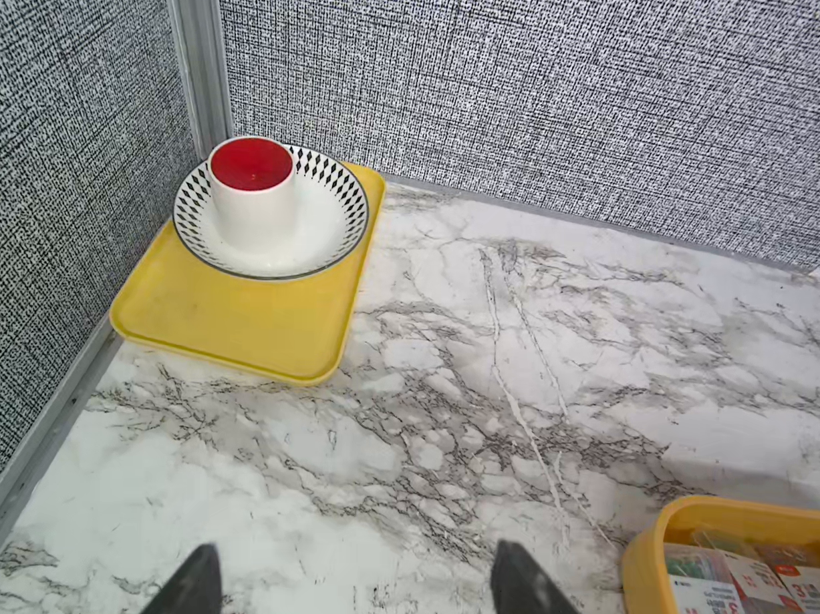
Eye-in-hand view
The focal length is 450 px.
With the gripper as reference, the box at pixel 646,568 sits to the right.
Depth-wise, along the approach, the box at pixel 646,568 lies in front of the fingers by 13.3 cm.
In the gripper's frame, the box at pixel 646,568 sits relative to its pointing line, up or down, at 19.4 cm down.
